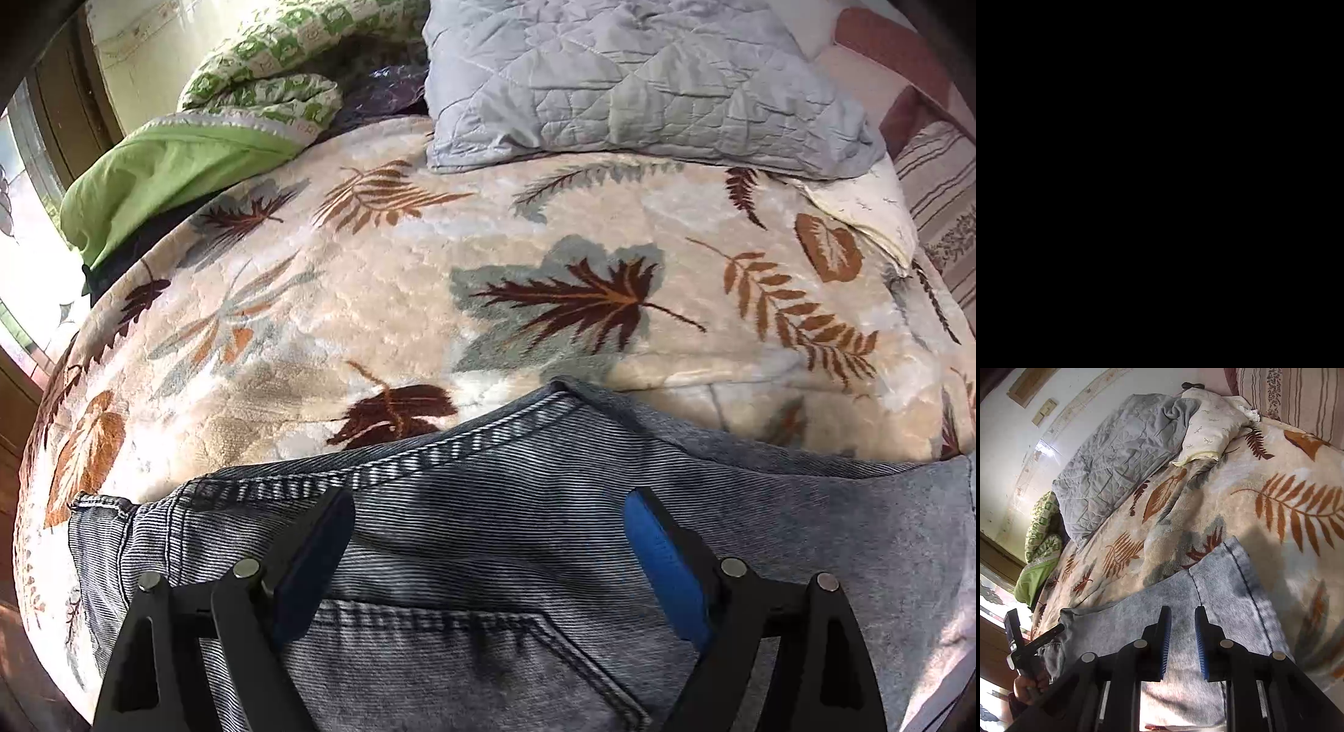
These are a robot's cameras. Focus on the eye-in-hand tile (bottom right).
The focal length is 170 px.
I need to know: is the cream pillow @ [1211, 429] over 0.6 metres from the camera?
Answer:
No.
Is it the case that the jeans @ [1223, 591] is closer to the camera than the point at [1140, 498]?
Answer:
Yes.
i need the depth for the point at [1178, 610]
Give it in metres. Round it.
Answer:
Roughly 0.18 metres.
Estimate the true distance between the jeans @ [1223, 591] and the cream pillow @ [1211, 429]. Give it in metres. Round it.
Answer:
Roughly 0.37 metres.
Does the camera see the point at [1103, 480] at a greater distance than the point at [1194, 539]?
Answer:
Yes.
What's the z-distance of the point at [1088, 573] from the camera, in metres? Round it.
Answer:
Roughly 0.45 metres.
